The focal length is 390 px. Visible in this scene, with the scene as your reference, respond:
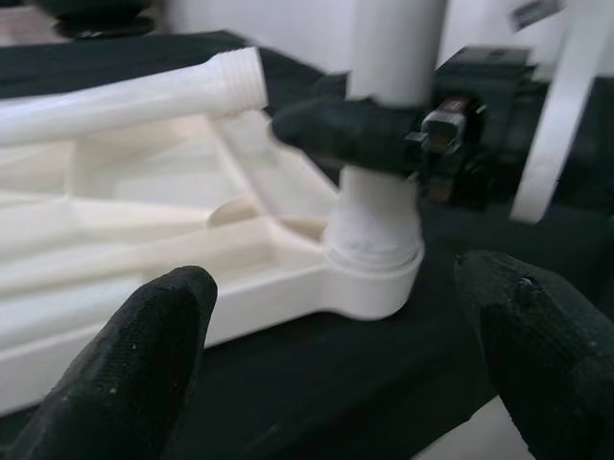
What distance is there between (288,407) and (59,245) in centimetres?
16.8

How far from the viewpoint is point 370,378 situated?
196 mm

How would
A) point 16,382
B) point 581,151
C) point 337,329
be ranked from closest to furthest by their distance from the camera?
point 581,151 → point 16,382 → point 337,329

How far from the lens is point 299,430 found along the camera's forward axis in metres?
0.180

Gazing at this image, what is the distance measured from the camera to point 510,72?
12.8 centimetres

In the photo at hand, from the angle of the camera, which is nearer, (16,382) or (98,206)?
(16,382)

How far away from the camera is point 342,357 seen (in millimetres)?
196

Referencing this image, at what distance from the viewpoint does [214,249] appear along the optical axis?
0.222 m

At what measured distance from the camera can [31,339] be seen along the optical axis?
0.163 m

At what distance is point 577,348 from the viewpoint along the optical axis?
0.061m

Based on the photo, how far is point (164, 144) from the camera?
34.6 cm

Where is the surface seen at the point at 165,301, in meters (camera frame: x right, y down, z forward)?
(-0.029, 0.014, 0.076)

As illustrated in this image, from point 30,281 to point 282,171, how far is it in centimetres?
17.5

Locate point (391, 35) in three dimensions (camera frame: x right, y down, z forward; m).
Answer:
(0.030, -0.071, 0.139)

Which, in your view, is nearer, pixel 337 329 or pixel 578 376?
pixel 578 376

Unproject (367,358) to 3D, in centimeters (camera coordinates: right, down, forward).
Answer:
(3.0, 6.6, 19.8)

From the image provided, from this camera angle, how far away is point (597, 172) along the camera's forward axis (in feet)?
0.399

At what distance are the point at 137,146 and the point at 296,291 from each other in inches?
9.04

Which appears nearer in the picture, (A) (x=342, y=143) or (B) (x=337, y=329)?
(A) (x=342, y=143)

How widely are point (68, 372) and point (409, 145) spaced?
115 mm

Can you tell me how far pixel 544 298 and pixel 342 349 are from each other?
0.142m

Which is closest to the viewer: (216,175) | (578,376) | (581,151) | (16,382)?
(578,376)

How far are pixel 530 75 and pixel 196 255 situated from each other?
179mm
